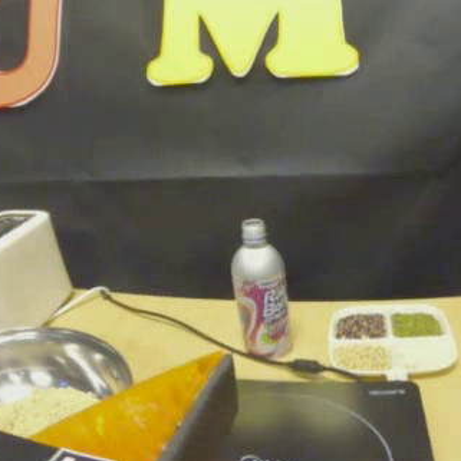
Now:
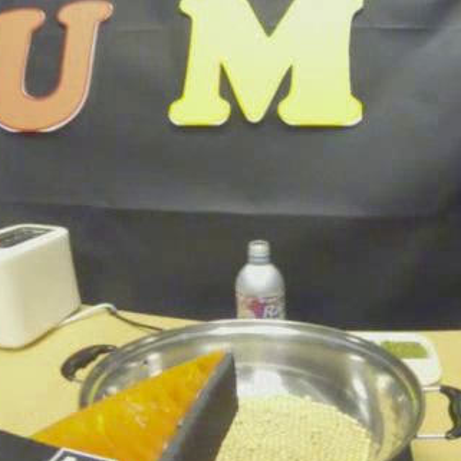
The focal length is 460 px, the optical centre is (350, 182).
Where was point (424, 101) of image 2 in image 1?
[426, 45]
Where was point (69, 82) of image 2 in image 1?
[37, 51]
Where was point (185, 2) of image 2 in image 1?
out of view
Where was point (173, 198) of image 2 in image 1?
[159, 166]
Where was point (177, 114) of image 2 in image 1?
[155, 74]
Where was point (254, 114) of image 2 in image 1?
[240, 68]
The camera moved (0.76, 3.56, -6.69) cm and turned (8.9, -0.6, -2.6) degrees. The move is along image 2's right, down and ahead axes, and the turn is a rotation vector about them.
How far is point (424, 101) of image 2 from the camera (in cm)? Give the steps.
Same point in image 1: (426, 45)
Lens distortion: too large to triangulate
Estimated depth ≈ 81.4 cm
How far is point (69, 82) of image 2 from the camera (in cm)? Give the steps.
Same point in image 1: (37, 51)
Lens distortion: too large to triangulate
Estimated depth ≈ 77.1 cm
